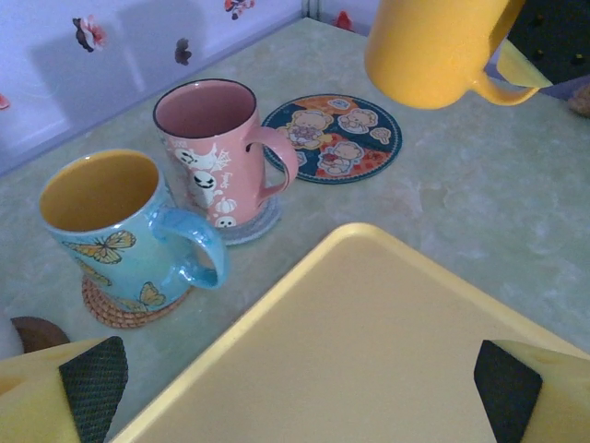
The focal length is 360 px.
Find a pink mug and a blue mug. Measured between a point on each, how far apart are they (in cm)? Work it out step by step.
Pink mug: pixel (207, 119), depth ≈ 34.3 cm
Blue mug: pixel (107, 207), depth ≈ 29.4 cm
Offset across the image ≈ 11.0 cm
Depth offset = 34.3 - 29.4 = 4.9 cm
Total distance = √(offset across the image² + depth offset²) = √(11.0² + 4.9²) = 12.0 cm
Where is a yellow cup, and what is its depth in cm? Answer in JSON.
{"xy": [429, 51], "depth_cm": 21.1}
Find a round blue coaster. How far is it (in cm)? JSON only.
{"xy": [345, 137], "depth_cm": 46.2}
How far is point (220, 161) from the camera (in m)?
0.297
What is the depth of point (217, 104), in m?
0.337
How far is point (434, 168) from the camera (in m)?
0.424
